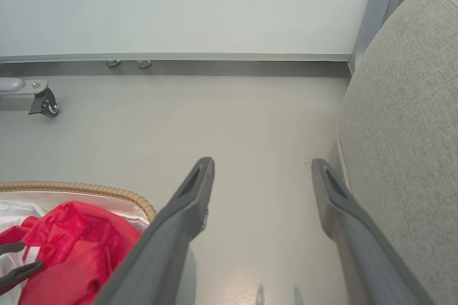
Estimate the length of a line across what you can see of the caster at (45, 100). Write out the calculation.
Actual span ≈ 6.3 cm
Edge pixels: (43, 114), (47, 87)
Span in the image = √((47 - 43)² + (114 - 87)²) = 27 px
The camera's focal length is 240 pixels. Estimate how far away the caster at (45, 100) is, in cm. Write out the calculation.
Distance from the camera = focal length × actual span / span in the image = 240 × 6.3 / 27 = 56.0 cm
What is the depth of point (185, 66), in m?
0.69
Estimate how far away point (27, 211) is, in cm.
31.6
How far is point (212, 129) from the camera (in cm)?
54.1
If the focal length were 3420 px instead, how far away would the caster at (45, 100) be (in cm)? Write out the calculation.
Distance from the camera = focal length × actual span / span in the image = 3420 × 6.3 / 27 = 798.0 cm
